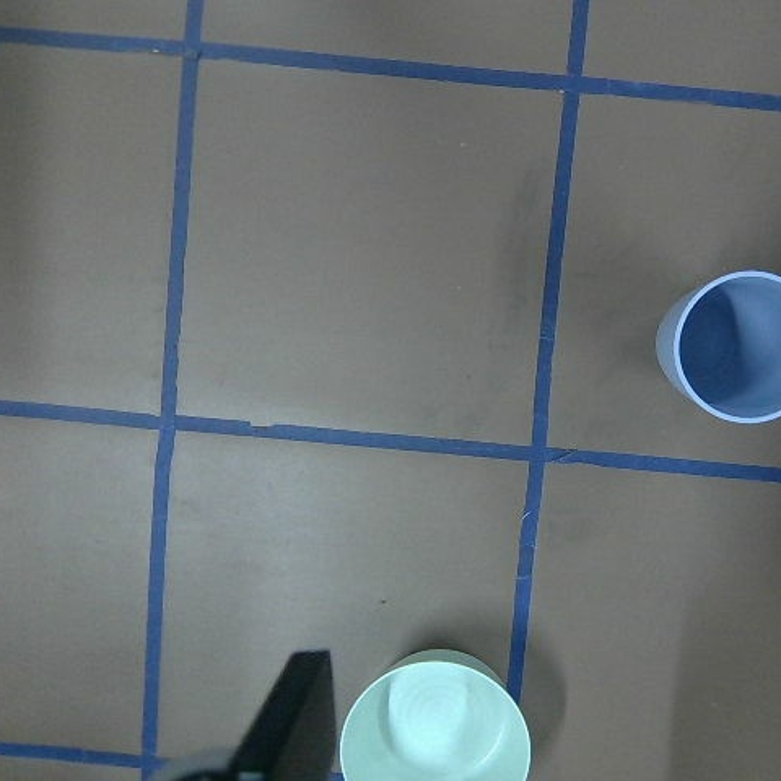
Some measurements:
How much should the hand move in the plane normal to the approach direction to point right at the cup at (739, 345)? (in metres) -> To center the cup at (739, 345) on the tool axis, the gripper moves 0.138 metres to the right and 0.050 metres up.
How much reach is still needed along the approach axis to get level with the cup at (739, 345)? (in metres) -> Moving straight along its axis, the tool tip reaches the level of the cup at (739, 345) after 0.333 metres.
